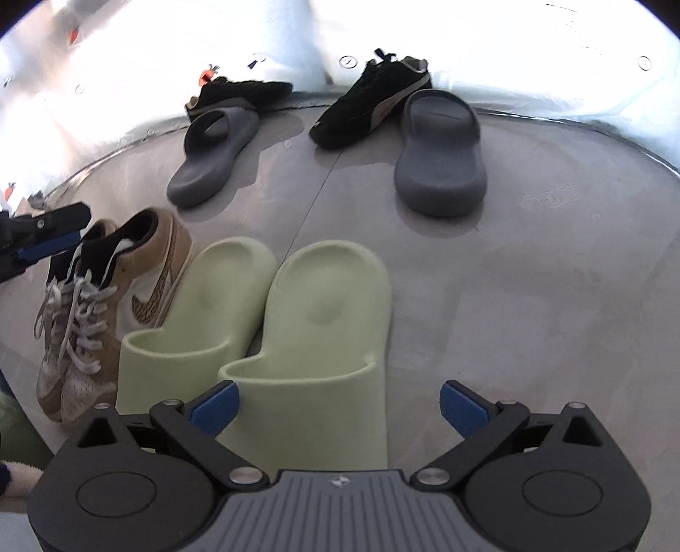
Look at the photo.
Could you check which is nearer to the camera, point (157,369) or the grey slide at pixel (440,157)?
Answer: Point (157,369).
Could you check which is nearer to the camera, point (544,446) or point (171,168)?
Answer: Point (544,446).
Could you check which is nearer to the camera, point (296,154) or point (287,69)?
Answer: Point (296,154).
Could you check which is nearer to the camera, point (152,304) or point (218,452)?
Answer: Point (218,452).
